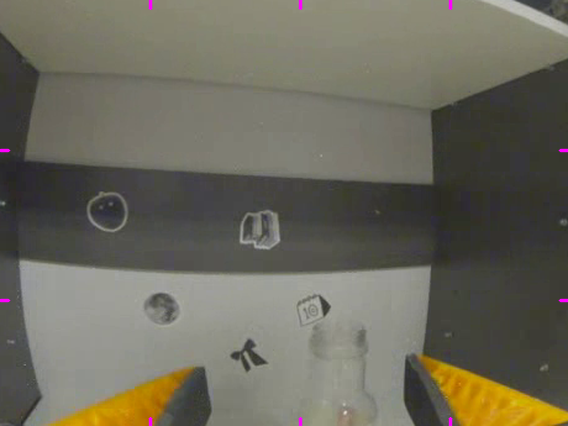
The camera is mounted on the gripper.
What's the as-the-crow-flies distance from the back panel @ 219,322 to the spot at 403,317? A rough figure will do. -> About 0.23 m.
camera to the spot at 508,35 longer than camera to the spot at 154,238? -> No.
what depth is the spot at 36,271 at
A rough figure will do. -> About 0.38 m.
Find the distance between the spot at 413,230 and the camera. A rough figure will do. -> About 0.47 m.
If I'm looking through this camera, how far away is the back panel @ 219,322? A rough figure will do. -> About 0.43 m.
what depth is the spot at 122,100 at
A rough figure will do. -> About 0.39 m.
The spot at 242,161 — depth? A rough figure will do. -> About 0.42 m.
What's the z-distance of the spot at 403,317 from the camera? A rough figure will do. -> About 0.48 m.
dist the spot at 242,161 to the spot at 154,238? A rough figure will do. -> About 0.14 m.
